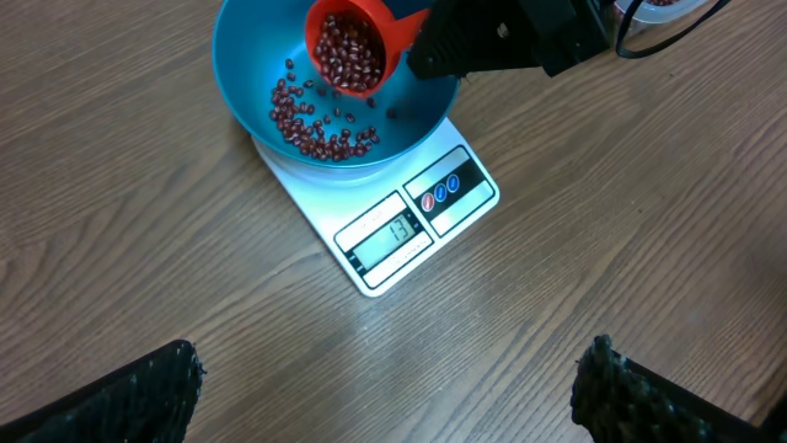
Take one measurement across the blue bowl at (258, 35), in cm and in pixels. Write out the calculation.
Actual span ≈ 15.6 cm
Opposite edges: (214, 32), (418, 143)
Apparent span = √((418 - 214)² + (143 - 32)²) = 232 px
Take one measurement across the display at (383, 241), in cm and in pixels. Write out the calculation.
Actual span ≈ 5.1 cm
Opposite edges: (360, 260), (409, 222)
Apparent span = √((409 - 360)² + (260 - 222)²) = 62 px
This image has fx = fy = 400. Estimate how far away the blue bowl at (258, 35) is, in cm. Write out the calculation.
Depth = focal length × actual span / apparent span = 400 × 15.6 / 232 = 26.9 cm
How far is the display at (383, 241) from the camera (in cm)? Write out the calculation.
Depth = focal length × actual span / apparent span = 400 × 5.1 / 62 = 32.9 cm
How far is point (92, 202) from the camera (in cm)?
32.1
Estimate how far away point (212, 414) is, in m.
0.30
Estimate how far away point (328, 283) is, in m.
0.33
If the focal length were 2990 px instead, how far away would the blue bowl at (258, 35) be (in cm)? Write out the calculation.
Depth = focal length × actual span / apparent span = 2990 × 15.6 / 232 = 201.1 cm
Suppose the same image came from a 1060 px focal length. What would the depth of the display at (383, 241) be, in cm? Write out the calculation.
Depth = focal length × actual span / apparent span = 1060 × 5.1 / 62 = 87.2 cm
